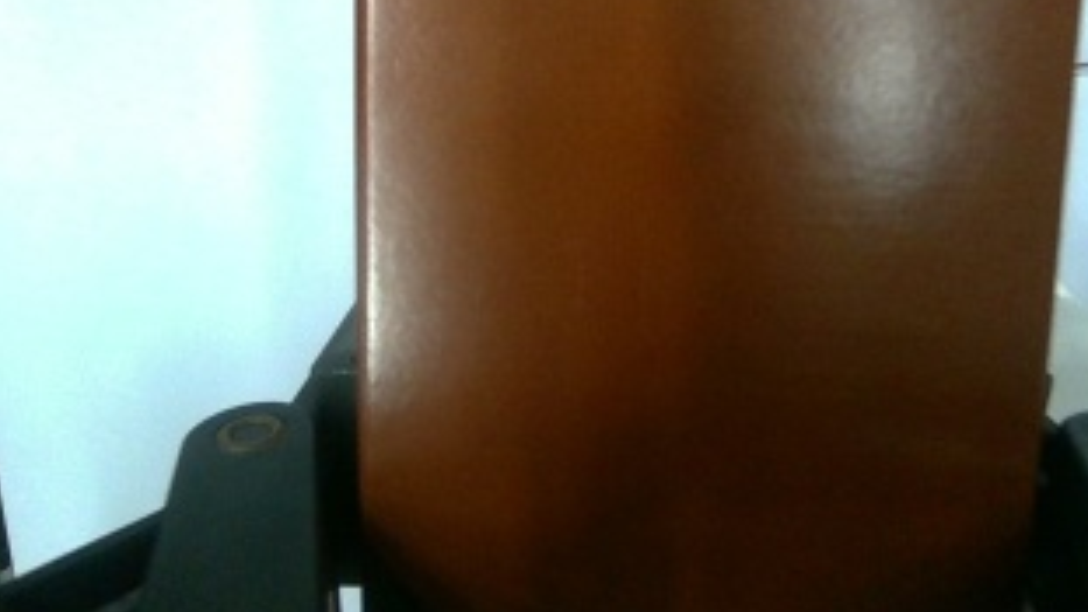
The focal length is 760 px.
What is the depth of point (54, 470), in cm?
24.6
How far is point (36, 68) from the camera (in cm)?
22.9
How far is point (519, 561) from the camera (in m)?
0.072
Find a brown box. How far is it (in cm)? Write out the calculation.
Location: (708, 267)
Edge pixels: (362, 265), (1054, 265)
Span in the image = 1054 - 362 = 692 px
Real span ≈ 6.1 cm
Depth = focal length * real span / span in the image = 760 * 6.1 / 692 = 6.7 cm
